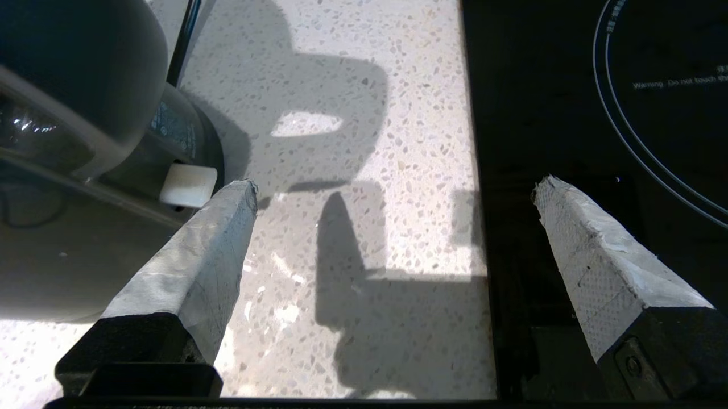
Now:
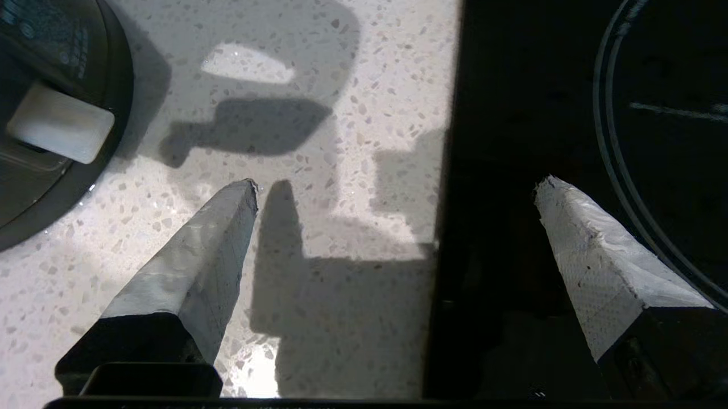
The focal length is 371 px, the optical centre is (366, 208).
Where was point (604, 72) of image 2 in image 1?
[603, 65]
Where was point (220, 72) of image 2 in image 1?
[284, 137]
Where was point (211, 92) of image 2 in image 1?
[280, 154]
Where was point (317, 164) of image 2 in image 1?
[370, 192]
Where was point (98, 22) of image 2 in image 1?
[198, 120]
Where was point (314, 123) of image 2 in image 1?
[362, 161]
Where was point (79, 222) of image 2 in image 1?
hidden
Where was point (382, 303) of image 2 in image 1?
[445, 296]
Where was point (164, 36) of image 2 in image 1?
[239, 121]
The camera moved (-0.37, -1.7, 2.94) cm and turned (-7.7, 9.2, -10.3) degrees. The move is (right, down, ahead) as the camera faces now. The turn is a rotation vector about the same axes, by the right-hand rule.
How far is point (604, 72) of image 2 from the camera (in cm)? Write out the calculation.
Same point in image 1: (603, 65)
Lens distortion: small
Corrected for the turn = (603, 65) rotated by (7.7, -9.2, 10.3) degrees = (561, 60)
Shift in x = 561 - 604 = -43 px
Pixels from centre = 561 - 366 = 195 px
Depth = (focal length × move right - pixels from centre × move ahead) / shift = (371 × (-0.37) - 195 × 2.94) / (-43) = (-137.27 - 573.3) / (-43) = -710.57 / (-43) = 16.5 cm
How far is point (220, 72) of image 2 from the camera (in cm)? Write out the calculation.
Same point in image 1: (284, 137)
Lens distortion: small
Corrected for the turn = (284, 137) rotated by (7.7, -9.2, 10.3) degrees = (235, 58)
Shift in x = 235 - 220 = 15 px
Pixels from centre = 235 - 366 = -131 px
Depth = (focal length × move right - pixels from centre × move ahead) / shift = (371 × (-0.37) - (-131) × 2.94) / 15 = (-137.27 - (-385.14)) / 15 = 247.87 / 15 = 16.5 cm
